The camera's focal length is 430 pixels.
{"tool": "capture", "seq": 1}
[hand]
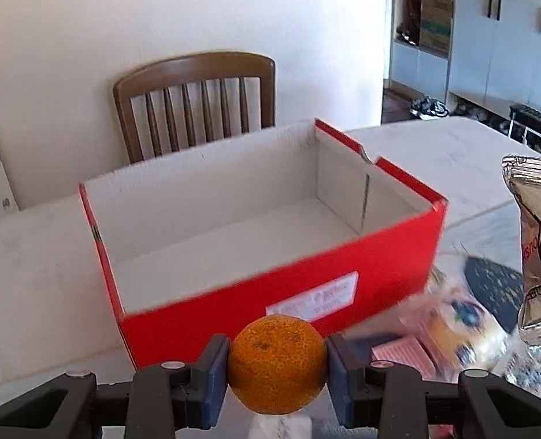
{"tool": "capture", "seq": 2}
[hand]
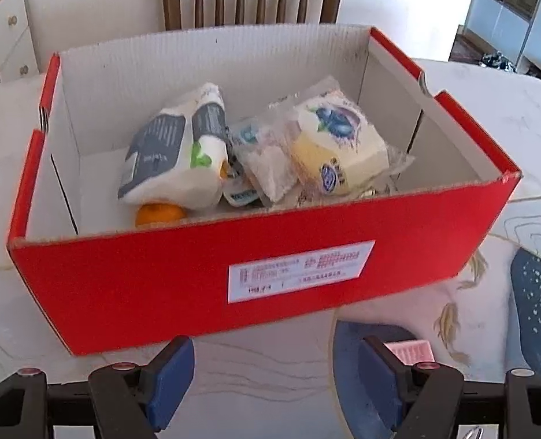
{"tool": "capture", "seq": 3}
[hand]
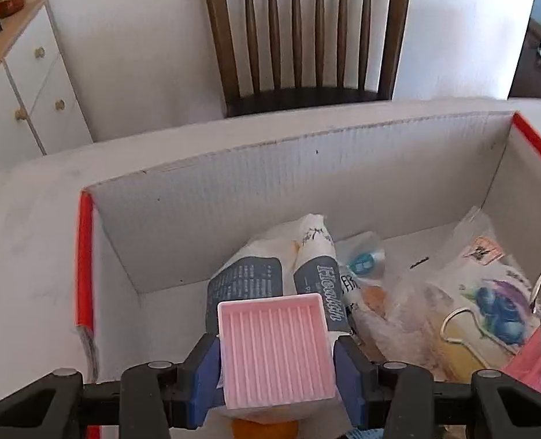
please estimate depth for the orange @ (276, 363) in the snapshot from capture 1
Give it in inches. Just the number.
4.6
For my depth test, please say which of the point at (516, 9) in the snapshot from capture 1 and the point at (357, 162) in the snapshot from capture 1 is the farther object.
point at (516, 9) in the snapshot from capture 1
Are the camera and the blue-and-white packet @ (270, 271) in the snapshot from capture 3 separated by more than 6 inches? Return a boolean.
true
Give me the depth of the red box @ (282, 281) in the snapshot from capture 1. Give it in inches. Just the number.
10.7
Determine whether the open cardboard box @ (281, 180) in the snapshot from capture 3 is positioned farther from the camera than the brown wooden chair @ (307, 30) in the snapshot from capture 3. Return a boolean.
false
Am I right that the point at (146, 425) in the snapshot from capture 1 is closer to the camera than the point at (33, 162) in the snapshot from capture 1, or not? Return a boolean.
true
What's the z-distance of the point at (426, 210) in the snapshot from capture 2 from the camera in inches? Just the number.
8.8
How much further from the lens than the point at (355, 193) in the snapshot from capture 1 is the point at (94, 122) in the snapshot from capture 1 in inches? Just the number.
26.1
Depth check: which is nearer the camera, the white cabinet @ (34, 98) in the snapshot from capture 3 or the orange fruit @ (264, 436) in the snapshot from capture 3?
orange fruit
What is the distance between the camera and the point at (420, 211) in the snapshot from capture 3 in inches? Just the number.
12.2
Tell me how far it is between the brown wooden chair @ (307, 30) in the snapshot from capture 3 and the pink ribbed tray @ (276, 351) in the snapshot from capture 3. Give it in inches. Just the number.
37.7
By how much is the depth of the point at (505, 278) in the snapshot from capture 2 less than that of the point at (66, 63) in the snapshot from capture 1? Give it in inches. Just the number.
27.0
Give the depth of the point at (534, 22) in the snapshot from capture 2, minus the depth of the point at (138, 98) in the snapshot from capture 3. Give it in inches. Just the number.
41.0
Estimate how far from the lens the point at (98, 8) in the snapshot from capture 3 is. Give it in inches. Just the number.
34.1
